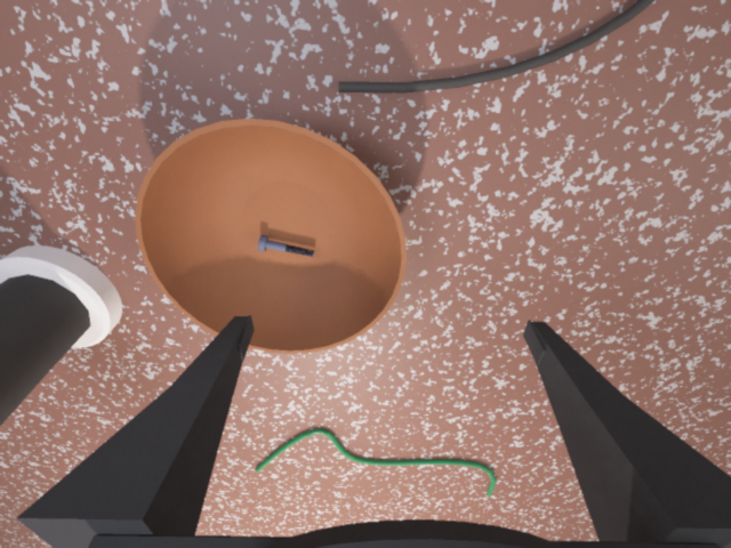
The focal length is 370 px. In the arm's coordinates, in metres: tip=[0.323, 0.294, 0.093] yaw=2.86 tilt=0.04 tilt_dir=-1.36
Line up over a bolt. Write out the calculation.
Bolt: at (282, 247)
Where the gripper would land: (384, 211)
Gap right in the picture ≈ -0.070 m
Gap up in the picture ≈ -0.039 m
Picture right, in the arm's axes = (cos(yaw), sin(yaw)) = (cos(2.86), sin(2.86)) = (-0.961, 0.278)
Picture up, in the arm's axes = (-sin(yaw), cos(yaw)) = (-0.278, -0.961)
Move = gap right * picture right + gap up * picture up = -0.070 * (-0.961, 0.278) + (-0.039) * (-0.278, -0.961) = (0.078, 0.018) m
Target = tip + move = (0.323, 0.294) + (0.078, 0.018) = (0.401, 0.312) m
Length of the move = sqrt(0.078^2 + 0.018^2) = 0.080 m
Lined up to begin with (within 0.02 m)? 0.080 >= 0.02, so no
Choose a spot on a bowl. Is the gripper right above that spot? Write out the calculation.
Bowl: at (284, 202)
Where the gripper would land: (384, 211)
Gap right in the picture ≈ -0.067 m
Gap up in the picture ≈ -0.009 m (as if seen from straight overhead; perspective puts the point's pixel above the landing spot)
Picture right, in the arm's axes = (cos(yaw), sin(yaw)) = (cos(2.86), sin(2.86)) = (-0.961, 0.278)
Picture up, in the arm's axes = (-sin(yaw), cos(yaw)) = (-0.278, -0.961)
Move = gap right * picture right + gap up * picture up = -0.067 * (-0.961, 0.278) + (-0.009) * (-0.278, -0.961) = (0.067, -0.010) m
Target = tip + move = (0.323, 0.294) + (0.067, -0.010) = (0.390, 0.284) m
Length of the move = sqrt(0.067^2 + (-0.010)^2) = 0.068 m
Lined up (within 0.02 m)? 0.068 >= 0.02, so no
